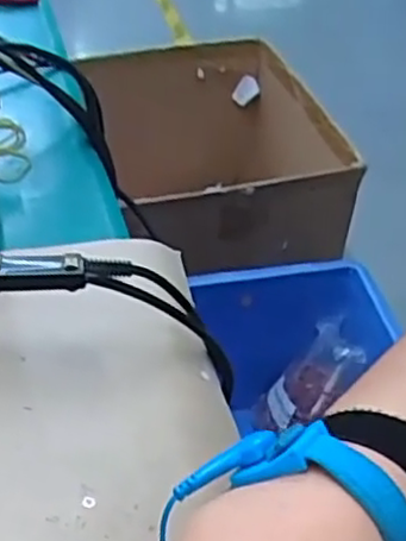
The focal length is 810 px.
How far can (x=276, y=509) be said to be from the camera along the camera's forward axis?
23.6 centimetres

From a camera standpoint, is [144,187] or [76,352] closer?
[76,352]

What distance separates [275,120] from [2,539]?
138.8cm

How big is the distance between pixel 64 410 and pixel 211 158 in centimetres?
134.8

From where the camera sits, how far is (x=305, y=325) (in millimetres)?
1244

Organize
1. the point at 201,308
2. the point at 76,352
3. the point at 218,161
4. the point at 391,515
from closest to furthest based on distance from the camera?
the point at 391,515 → the point at 76,352 → the point at 201,308 → the point at 218,161

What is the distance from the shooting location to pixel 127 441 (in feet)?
1.223

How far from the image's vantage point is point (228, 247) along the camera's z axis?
4.149ft

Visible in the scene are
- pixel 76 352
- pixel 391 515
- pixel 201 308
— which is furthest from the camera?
pixel 201 308

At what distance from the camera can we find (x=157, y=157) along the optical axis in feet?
5.496

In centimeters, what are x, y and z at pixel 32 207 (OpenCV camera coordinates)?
(-10.8, -3.9, 52.4)

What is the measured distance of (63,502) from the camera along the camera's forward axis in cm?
34.8

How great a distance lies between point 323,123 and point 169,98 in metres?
0.349

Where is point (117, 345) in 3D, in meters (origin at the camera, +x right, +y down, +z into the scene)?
(-0.045, 0.039, 0.421)

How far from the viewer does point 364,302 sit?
121.0 centimetres

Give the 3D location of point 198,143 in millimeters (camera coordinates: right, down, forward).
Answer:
(-11, -245, 1667)

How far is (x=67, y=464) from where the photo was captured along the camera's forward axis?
14.27 inches

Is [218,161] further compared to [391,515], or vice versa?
[218,161]

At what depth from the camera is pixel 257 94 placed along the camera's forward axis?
1597 mm

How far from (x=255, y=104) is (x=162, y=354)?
1247 millimetres

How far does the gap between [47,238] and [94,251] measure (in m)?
0.051

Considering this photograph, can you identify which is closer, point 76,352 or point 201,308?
point 76,352

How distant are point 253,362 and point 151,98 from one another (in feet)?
1.860
